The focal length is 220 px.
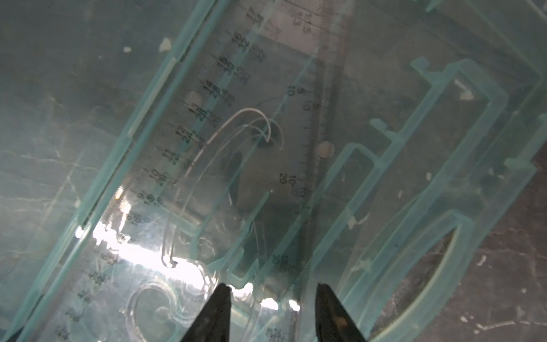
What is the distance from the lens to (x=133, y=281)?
0.356ft

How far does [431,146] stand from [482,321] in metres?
0.098

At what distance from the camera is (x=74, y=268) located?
0.350 ft

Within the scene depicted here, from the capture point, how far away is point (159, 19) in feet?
0.302

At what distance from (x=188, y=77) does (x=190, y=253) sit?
7.5 cm

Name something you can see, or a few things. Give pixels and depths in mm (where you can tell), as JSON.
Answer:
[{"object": "long clear straight ruler", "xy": [191, 119]}, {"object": "set square", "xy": [314, 105], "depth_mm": 99}, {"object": "curve template", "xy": [163, 304], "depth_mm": 111}]

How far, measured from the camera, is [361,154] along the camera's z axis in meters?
0.104

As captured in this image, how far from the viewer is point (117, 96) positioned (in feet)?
0.315

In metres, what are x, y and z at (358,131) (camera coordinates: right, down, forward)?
(0.039, -0.017, 0.102)

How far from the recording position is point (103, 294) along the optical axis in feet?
0.358

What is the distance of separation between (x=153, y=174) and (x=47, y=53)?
6.2 centimetres

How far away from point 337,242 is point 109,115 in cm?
11.8

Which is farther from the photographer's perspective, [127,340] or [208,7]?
[127,340]

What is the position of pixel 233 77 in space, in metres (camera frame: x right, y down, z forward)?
(-0.018, -0.038, 0.097)

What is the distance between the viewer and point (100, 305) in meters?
0.110

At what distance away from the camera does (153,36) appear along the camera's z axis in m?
0.093
